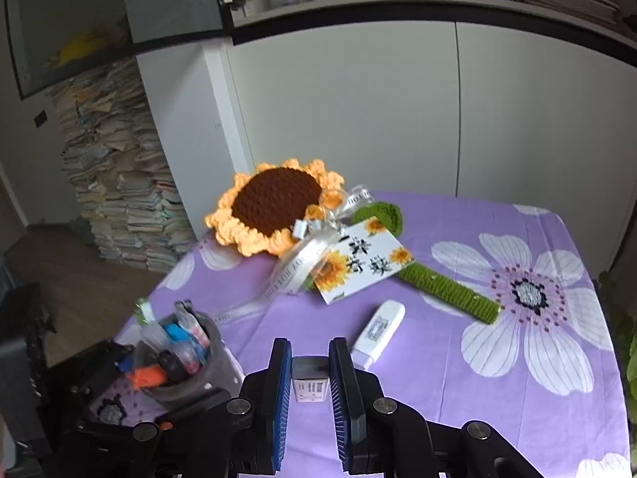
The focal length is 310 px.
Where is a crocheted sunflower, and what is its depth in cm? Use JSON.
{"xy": [257, 214], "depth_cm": 40.6}
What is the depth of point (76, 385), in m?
0.162
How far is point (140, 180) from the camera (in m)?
1.030
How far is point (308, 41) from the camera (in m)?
0.541
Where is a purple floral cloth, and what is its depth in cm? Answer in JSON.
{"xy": [538, 373], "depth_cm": 21.9}
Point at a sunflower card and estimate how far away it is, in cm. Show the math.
Pixel: (368, 253)
Edges: (316, 276), (396, 238)
Span in the image = √((396 − 316)² + (276 − 238)²) = 89 px
True span ≈ 10.3 cm
Depth = focal length × true span / span in the image = 310 × 10.3 / 89 = 35.9 cm
